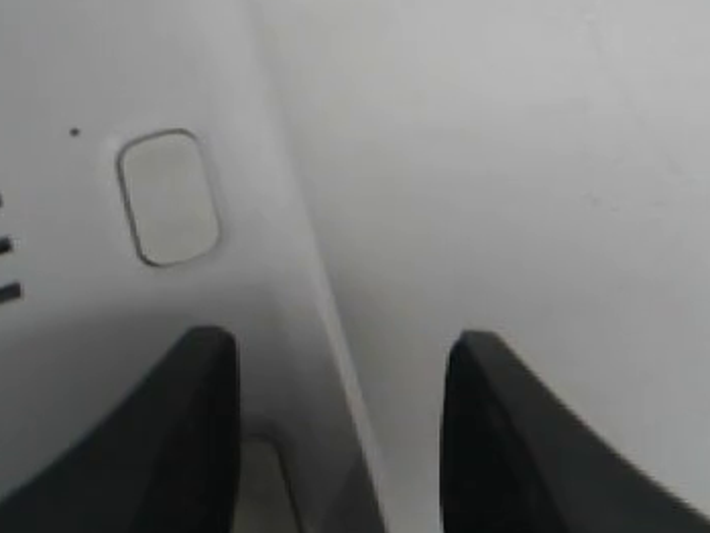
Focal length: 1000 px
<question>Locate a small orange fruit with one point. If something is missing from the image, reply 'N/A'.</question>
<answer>N/A</answer>
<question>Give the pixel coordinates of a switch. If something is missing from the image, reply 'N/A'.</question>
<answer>x=269, y=515</answer>
